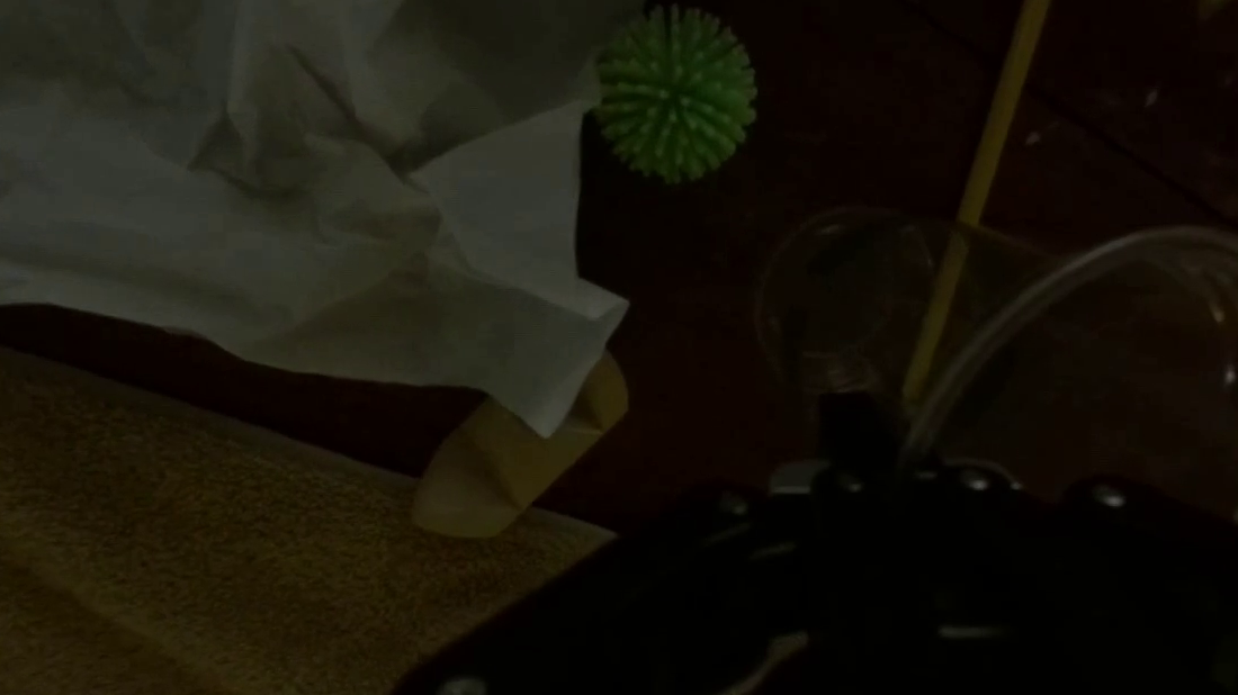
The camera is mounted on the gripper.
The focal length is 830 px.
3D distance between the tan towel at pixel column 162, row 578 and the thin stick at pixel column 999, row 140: 11 inches.
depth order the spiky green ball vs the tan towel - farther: The tan towel.
